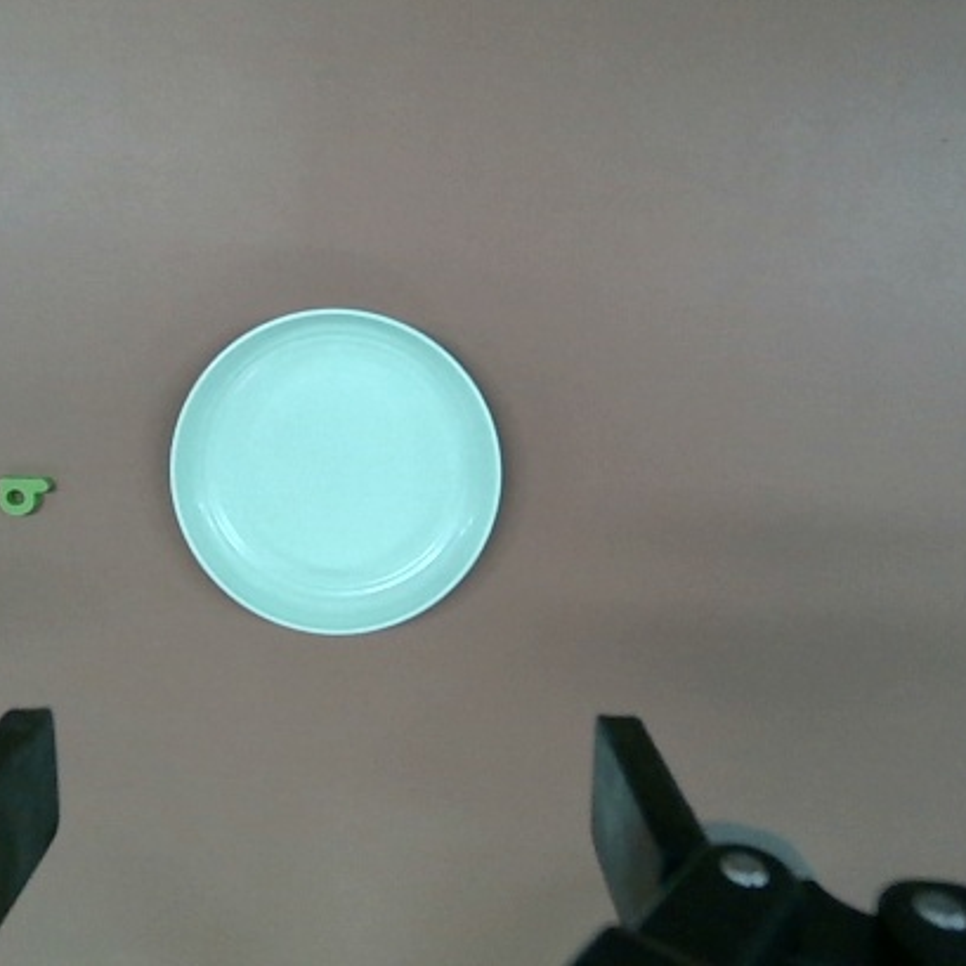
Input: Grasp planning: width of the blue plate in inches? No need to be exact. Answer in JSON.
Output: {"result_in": 8}
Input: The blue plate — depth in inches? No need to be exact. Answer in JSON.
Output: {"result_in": 22}
